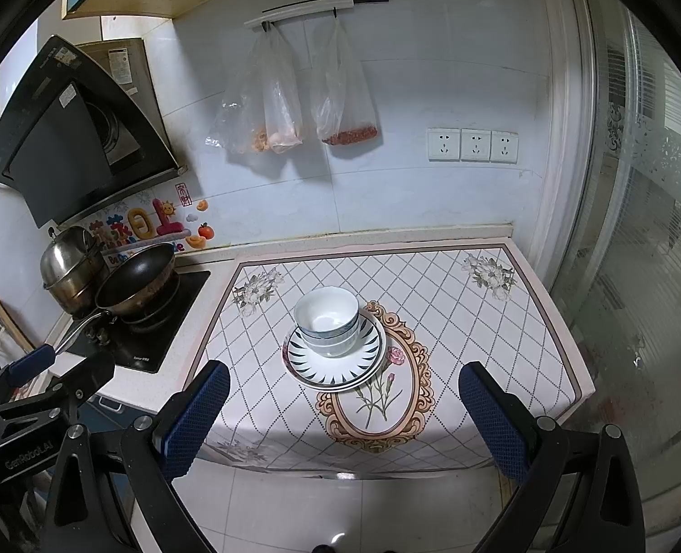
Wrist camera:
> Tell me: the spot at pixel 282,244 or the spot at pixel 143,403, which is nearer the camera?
the spot at pixel 143,403
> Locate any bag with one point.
280,107
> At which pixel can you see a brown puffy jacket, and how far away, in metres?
I can't spot any brown puffy jacket.
